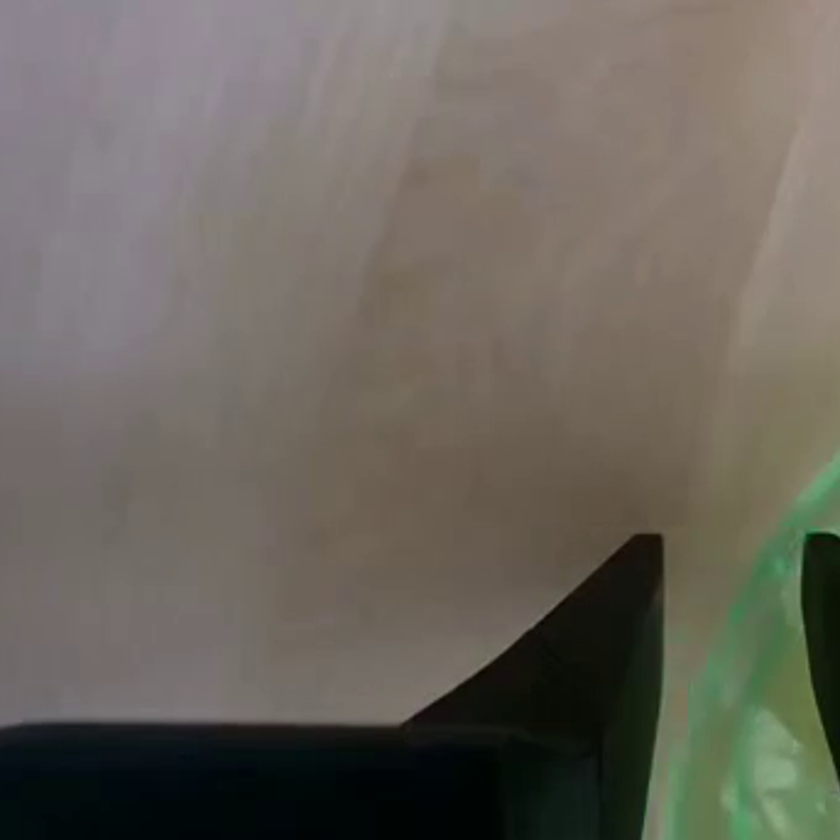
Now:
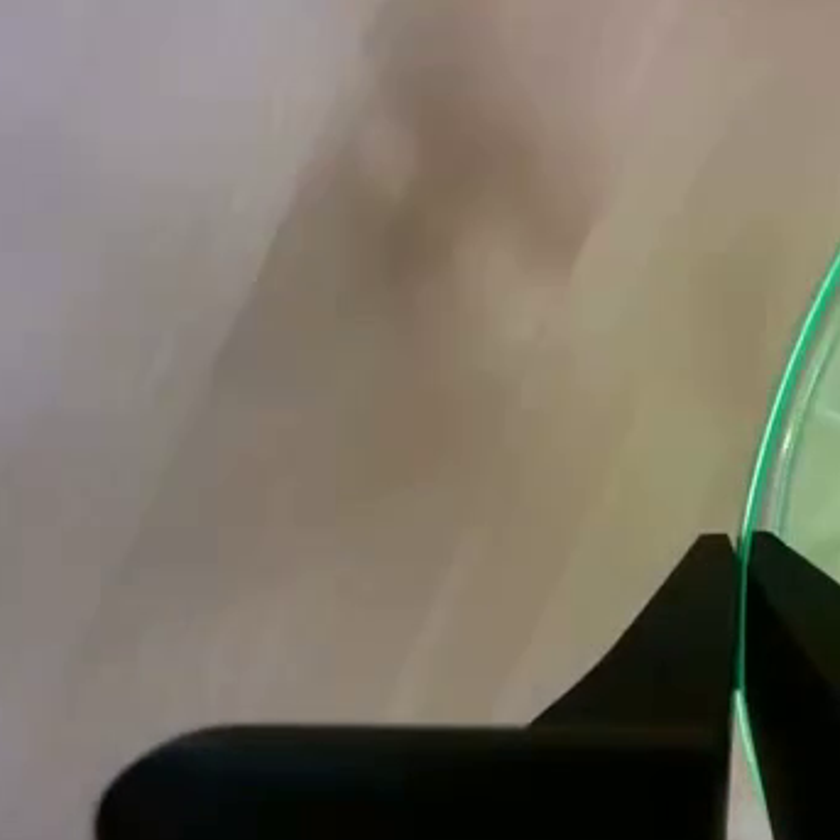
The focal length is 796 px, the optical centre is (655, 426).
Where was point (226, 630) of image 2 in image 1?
[466, 318]
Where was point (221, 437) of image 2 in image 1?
[437, 70]
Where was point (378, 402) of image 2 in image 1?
[609, 32]
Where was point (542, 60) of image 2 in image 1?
out of view
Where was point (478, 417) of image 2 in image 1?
[723, 59]
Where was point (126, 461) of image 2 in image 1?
[336, 98]
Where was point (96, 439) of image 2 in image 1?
[300, 67]
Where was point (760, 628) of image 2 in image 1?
on the gripper
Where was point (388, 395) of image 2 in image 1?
[620, 22]
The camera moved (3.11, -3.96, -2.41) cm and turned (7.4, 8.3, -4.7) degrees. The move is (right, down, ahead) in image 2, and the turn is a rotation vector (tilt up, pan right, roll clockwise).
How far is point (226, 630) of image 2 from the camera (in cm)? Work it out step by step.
Match in image 1: (466, 318)
Lens distortion: small
With the camera's turn undone = (466, 318) rotated by (-7.4, -8.3, 4.7) degrees = (347, 399)
Parallax in y = 399 − 630 = -231 px
Pixels from centre = 399 − 426 = -27 px
Depth = (focal length × move down − pixels from centre × move ahead) ÷ parallax = (796 × (-3.96) − (-27) × (-2.41)) ÷ (-231) = (-3152.16 − 65.07) ÷ (-231) = -3217.23 ÷ (-231) = 13.9 cm
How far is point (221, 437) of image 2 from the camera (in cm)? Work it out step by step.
Match in image 1: (437, 70)
Lens distortion: small
With the camera's turn undone = (437, 70) rotated by (-7.4, -8.3, 4.7) degrees = (348, 153)
Parallax in y = 153 − 437 = -284 px
Pixels from centre = 153 − 426 = -273 px
Depth = (focal length × move down − pixels from centre × move ahead) ÷ parallax = (796 × (-3.96) − (-273) × (-2.41)) ÷ (-284) = (-3152.16 − 657.93) ÷ (-284) = -3810.09 ÷ (-284) = 13.4 cm
